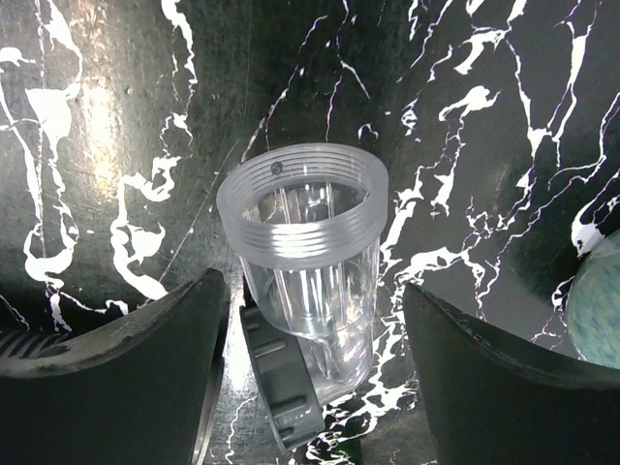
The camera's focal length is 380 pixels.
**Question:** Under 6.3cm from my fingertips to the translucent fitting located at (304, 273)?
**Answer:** Yes.

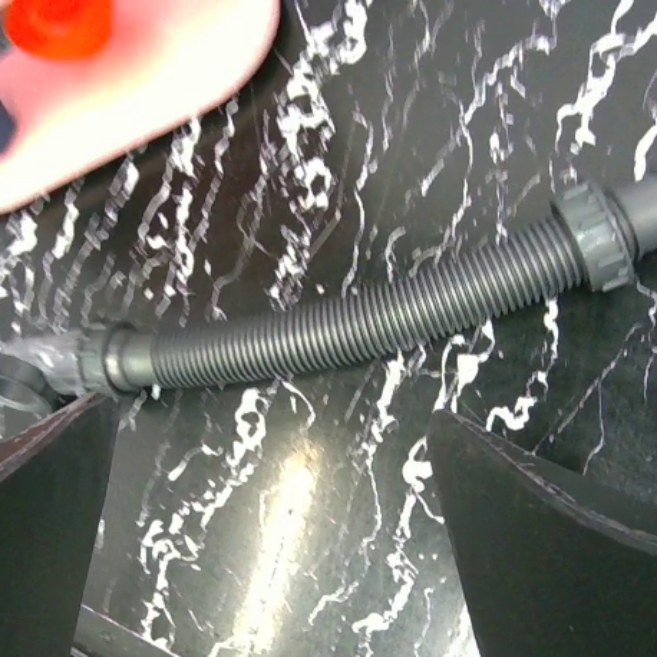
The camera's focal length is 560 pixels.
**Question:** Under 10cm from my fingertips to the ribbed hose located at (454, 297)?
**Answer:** No.

